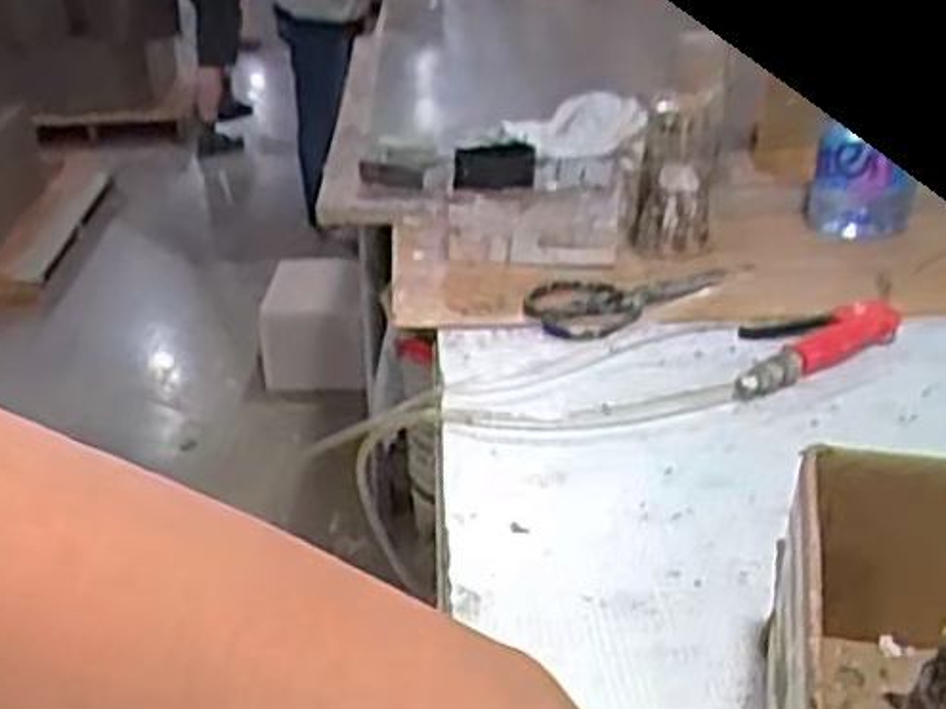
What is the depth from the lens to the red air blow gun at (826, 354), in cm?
90.4
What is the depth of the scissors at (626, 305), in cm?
100.8
